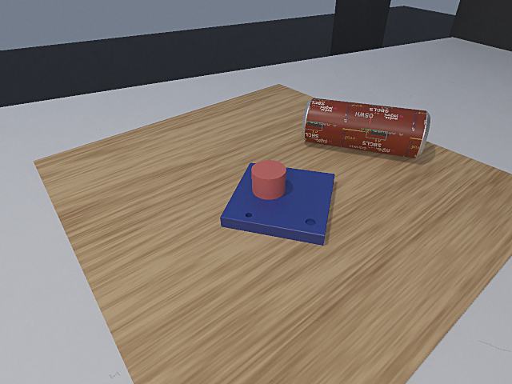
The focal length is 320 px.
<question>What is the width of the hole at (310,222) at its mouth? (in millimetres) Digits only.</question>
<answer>9</answer>
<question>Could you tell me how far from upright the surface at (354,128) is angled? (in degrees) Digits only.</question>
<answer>21</answer>
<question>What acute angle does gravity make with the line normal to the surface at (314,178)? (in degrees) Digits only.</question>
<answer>0</answer>
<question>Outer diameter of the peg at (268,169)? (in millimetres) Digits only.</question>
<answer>32</answer>
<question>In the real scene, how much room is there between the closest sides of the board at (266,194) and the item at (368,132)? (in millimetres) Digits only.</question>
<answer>59</answer>
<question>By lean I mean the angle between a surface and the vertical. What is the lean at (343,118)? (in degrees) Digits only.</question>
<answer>42</answer>
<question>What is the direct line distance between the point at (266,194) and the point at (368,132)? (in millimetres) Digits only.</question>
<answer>143</answer>
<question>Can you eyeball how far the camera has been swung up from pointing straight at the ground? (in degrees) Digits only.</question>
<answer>52</answer>
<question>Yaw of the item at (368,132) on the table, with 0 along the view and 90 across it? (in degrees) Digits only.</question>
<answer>68</answer>
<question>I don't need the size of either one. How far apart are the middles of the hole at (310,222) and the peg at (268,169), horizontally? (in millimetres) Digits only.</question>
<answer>58</answer>
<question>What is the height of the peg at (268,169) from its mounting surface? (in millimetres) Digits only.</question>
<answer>23</answer>
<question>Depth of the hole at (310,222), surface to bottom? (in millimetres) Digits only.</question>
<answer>3</answer>
